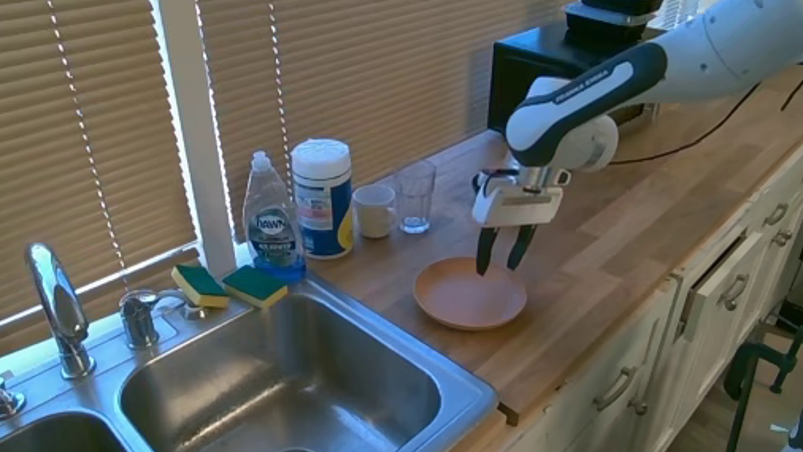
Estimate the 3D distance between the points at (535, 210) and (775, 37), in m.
0.475
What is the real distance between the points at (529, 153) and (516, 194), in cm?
15.7
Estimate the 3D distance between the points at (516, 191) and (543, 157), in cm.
15.1
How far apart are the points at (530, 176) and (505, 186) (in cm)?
4.7
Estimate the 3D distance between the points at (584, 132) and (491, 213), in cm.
19.7
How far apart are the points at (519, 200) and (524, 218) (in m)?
0.041
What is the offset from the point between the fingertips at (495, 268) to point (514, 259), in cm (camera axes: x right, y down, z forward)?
3.8, -1.6, 1.7
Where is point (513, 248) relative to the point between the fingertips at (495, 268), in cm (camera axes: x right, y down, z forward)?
3.5, -3.6, 1.9
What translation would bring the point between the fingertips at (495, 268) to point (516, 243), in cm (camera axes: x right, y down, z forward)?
4.0, -4.5, 1.3
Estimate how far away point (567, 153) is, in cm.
90.8
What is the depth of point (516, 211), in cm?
106.6
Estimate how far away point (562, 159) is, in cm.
91.5
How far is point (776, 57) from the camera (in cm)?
70.6
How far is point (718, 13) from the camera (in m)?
0.731
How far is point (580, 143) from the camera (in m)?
0.910
